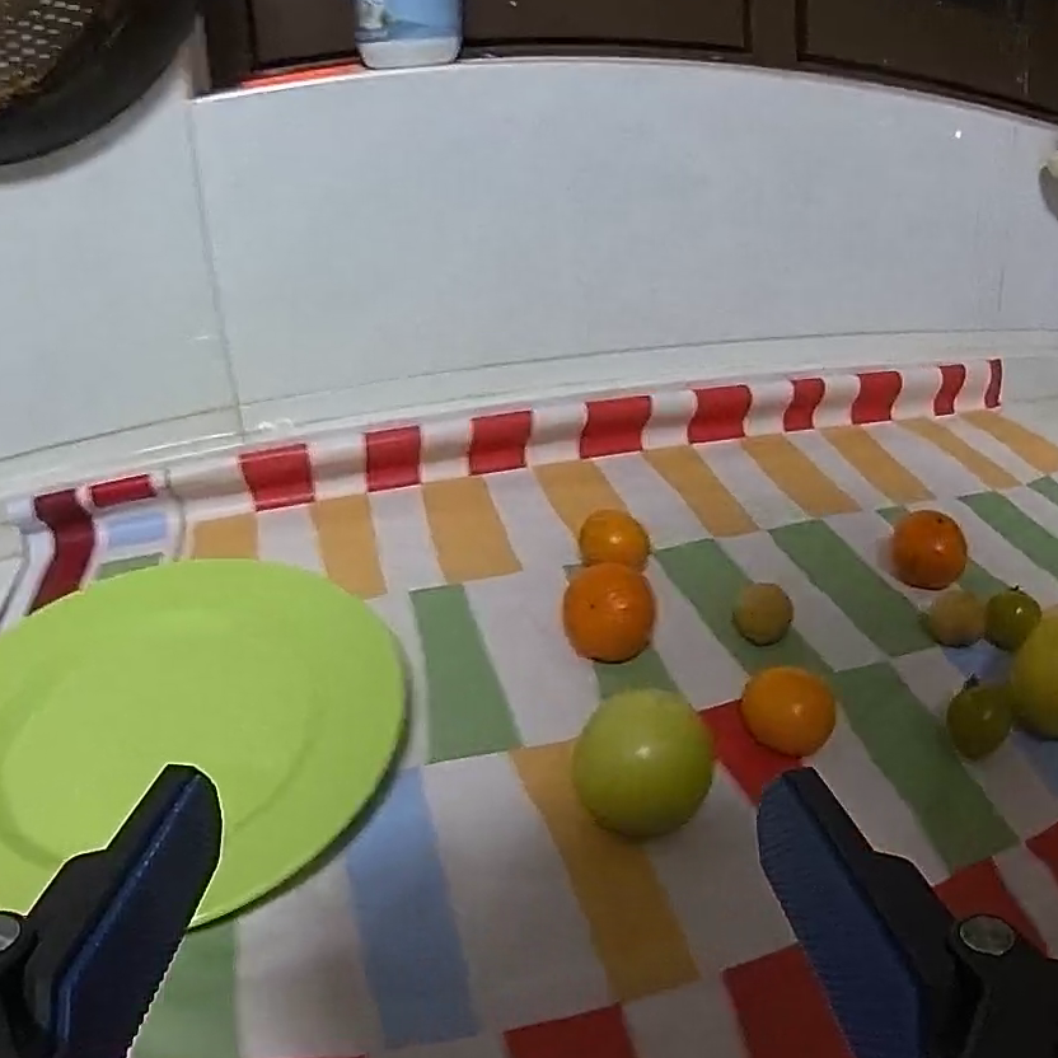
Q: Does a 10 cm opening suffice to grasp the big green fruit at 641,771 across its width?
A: Yes
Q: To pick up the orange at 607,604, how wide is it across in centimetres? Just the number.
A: 3.8
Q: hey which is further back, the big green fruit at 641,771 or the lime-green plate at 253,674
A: lime-green plate
